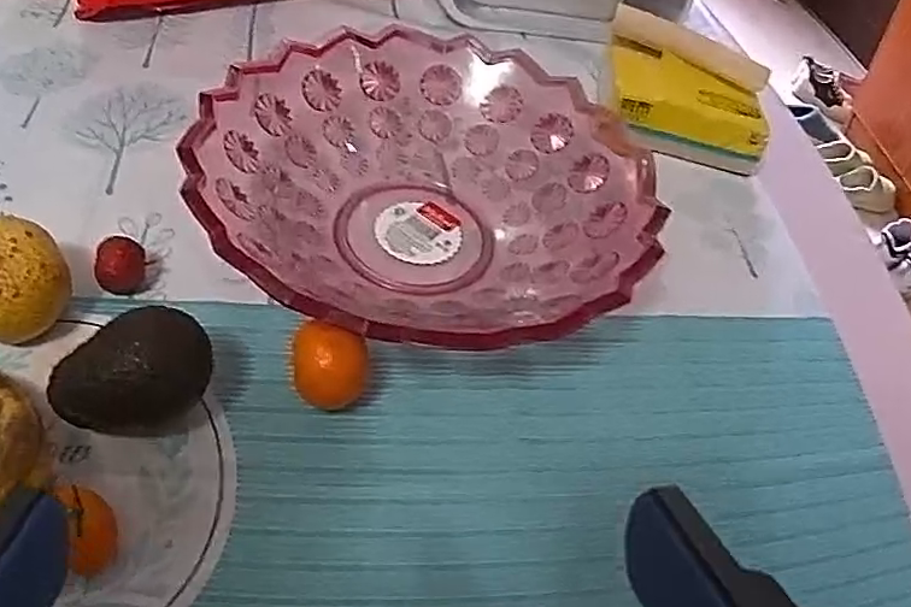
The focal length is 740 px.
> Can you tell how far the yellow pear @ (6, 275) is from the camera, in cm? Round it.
35 centimetres
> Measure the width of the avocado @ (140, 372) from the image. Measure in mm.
54 millimetres
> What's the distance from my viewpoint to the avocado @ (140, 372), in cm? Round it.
33 centimetres
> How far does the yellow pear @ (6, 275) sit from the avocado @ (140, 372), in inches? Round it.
4 inches
